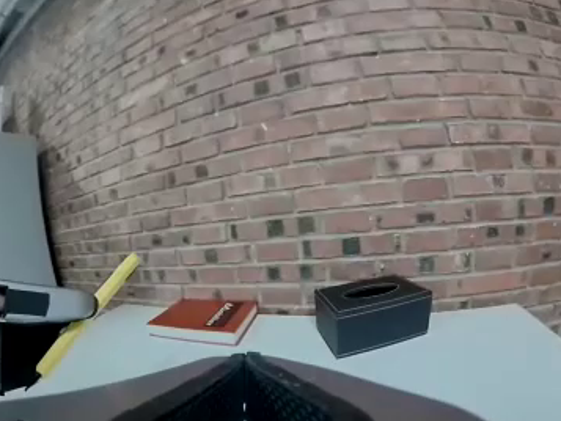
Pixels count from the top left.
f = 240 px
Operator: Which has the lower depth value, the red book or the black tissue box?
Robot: black tissue box
